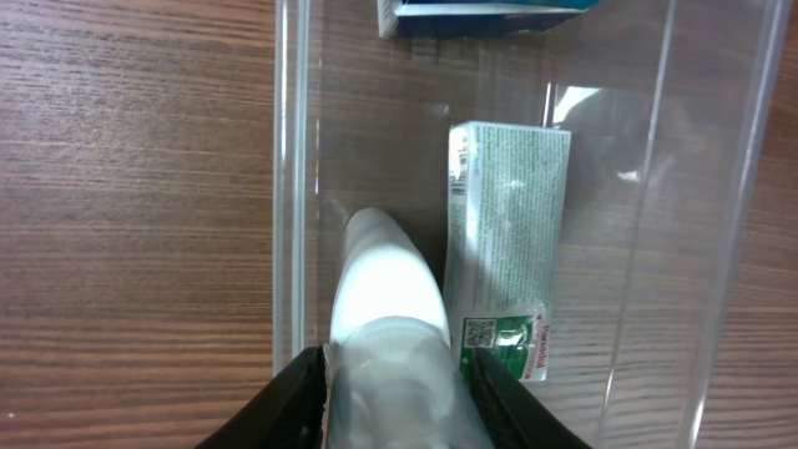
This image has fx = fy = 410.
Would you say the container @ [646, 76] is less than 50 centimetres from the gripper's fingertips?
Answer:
Yes.
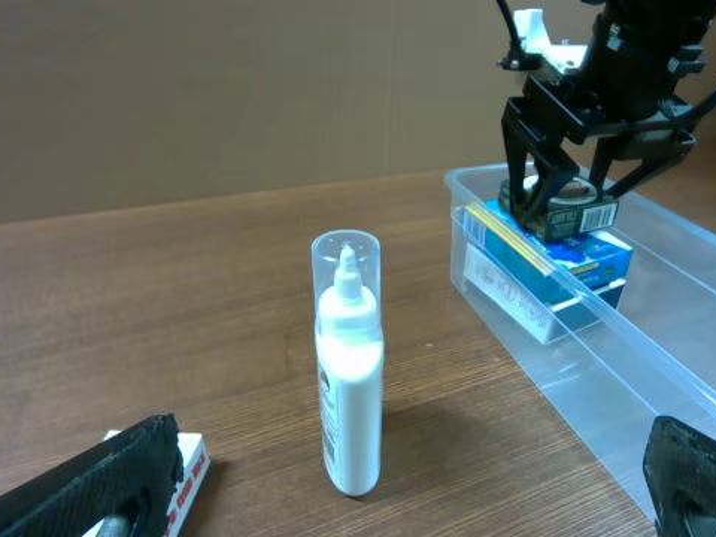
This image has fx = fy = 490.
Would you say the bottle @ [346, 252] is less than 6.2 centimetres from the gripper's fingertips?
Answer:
No.
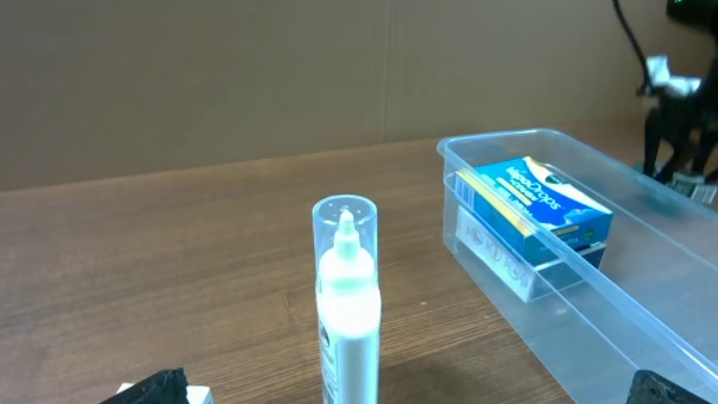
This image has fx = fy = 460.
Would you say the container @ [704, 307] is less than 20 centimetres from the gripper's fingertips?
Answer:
No.
